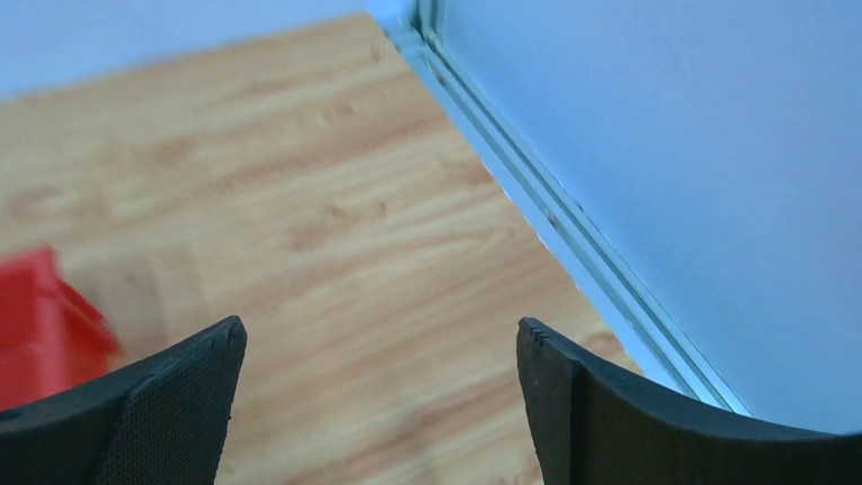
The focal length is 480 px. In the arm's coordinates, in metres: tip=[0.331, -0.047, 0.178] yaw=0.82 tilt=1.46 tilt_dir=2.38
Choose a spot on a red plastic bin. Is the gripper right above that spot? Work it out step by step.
Red plastic bin: at (23, 341)
Spot straight below the gripper: (384, 459)
Error right in the picture ≈ -0.236 m
Error up in the picture ≈ 0.067 m
Picture right, in the arm's axes = (cos(yaw), sin(yaw)) = (cos(0.82), sin(0.82)) = (0.682, 0.731)
Picture up, in the arm's axes = (-sin(yaw), cos(yaw)) = (-0.731, 0.682)
Move = error right · picture right + error up · picture up = -0.236 · (0.682, 0.731) + 0.067 · (-0.731, 0.682) = (-0.210, -0.127) m
New position = tip + move = (0.331, -0.047) + (-0.210, -0.127) = (0.121, -0.174) m
Length of the move = √((-0.210)² + (-0.127)²) = 0.245 m
Lined up (within 0.02 m)? 0.245 ≥ 0.02, so no
